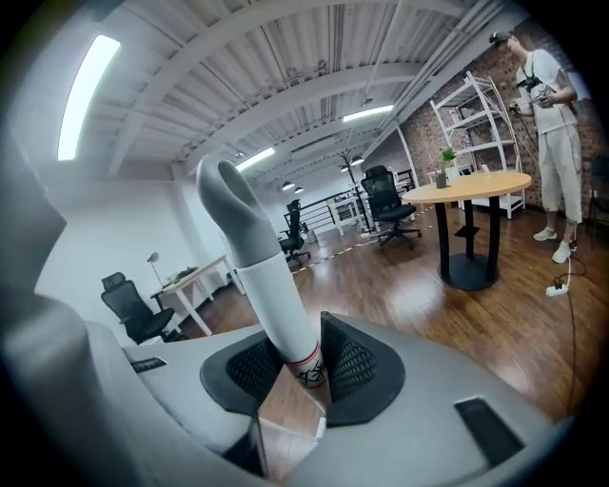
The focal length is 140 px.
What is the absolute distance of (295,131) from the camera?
12.887 feet

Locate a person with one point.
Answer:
(553, 143)

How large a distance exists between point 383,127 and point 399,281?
623.1cm

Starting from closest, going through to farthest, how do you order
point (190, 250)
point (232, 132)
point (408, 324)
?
point (408, 324) < point (232, 132) < point (190, 250)

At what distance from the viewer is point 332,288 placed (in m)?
1.815

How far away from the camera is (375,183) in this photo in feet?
7.405

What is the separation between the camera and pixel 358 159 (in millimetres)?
5244

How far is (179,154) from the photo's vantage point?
247.3 centimetres

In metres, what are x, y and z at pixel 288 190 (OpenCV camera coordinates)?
(-0.529, -2.235, 5.909)

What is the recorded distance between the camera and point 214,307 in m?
2.527

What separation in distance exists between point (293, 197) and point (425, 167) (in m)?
5.067

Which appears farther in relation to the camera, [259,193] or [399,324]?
[259,193]

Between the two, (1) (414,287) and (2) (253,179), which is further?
(2) (253,179)

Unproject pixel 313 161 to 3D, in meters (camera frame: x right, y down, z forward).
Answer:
(0.521, -3.451, 5.558)

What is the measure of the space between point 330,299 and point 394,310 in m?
0.730

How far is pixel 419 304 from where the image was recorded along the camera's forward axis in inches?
39.20

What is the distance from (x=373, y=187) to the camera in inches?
89.87

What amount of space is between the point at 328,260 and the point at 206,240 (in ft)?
9.767
